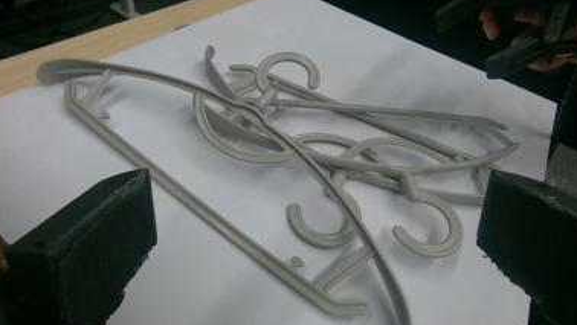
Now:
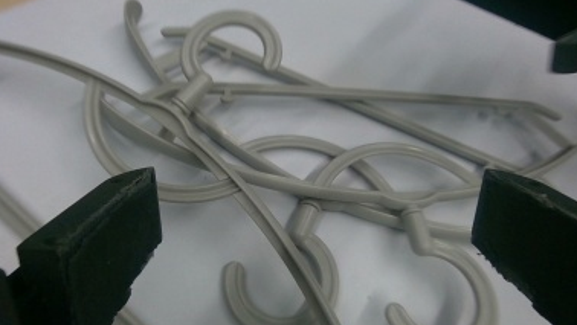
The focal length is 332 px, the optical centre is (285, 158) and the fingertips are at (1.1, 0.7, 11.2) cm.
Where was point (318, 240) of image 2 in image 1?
[347, 192]
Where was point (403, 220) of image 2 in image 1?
[401, 182]
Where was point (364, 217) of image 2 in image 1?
[374, 183]
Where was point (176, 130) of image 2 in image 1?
[256, 121]
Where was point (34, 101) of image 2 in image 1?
[151, 108]
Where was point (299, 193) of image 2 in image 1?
[332, 165]
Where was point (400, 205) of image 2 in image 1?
[399, 172]
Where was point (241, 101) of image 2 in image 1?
[287, 112]
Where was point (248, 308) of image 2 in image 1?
[306, 229]
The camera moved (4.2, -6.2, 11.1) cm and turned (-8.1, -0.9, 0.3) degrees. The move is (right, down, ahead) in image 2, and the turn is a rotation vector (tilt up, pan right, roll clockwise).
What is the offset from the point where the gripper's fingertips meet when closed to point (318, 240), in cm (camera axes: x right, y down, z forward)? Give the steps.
Match in image 1: (347, 192)
Lens distortion: small
Without the rotation = (347, 192) rotated by (8.1, 0.9, -0.3) degrees = (352, 145)
Shift in y = 145 − 240 = -95 px
Pixels from centre = 145 − 158 = -13 px
Depth = (focal length × move down − pixels from centre × move ahead) ÷ shift = (332 × (-6.2) − (-13) × 11.1) ÷ (-95) = (-2058.4 − (-144.3)) ÷ (-95) = -1914.1 ÷ (-95) = 20.1 cm
Right of the camera = (x − centre x) × depth ÷ focal length = (318 − 285) × 20.1 ÷ 332 = 2.0 cm
Down from the camera = (y − centre y) × depth ÷ focal length = (240 − 158) × 20.1 ÷ 332 = 5.0 cm
From the fingertips = (right, down, depth) − fingertips = (2.0, 5.0, 20.1) − (1.1, 0.7, 11.2) = (0.9, 4.3, 8.9) cm
If I closed now, would that point be between the fingertips? no
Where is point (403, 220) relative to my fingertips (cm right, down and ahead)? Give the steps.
Match in image 1: (401, 182)
Lens distortion: small
Without the rotation = (401, 182) rotated by (8.1, 0.9, -0.3) degrees = (407, 134)
Shift in y = 134 − 220 = -86 px
Pixels from centre = 134 − 158 = -24 px
Depth = (focal length × move down − pixels from centre × move ahead) ÷ shift = (332 × (-6.2) − (-24) × 11.1) ÷ (-86) = (-2058.4 − (-266.4)) ÷ (-86) = -1792 ÷ (-86) = 20.8 cm
Right of the camera = (x − centre x) × depth ÷ focal length = (403 − 285) × 20.8 ÷ 332 = 7.4 cm
Down from the camera = (y − centre y) × depth ÷ focal length = (220 − 158) × 20.8 ÷ 332 = 3.9 cm
From the fingertips = (right, down, depth) − fingertips = (7.4, 3.9, 20.8) − (1.1, 0.7, 11.2) = (6.3, 3.2, 9.6) cm
If I closed now, would that point be between the fingertips? no
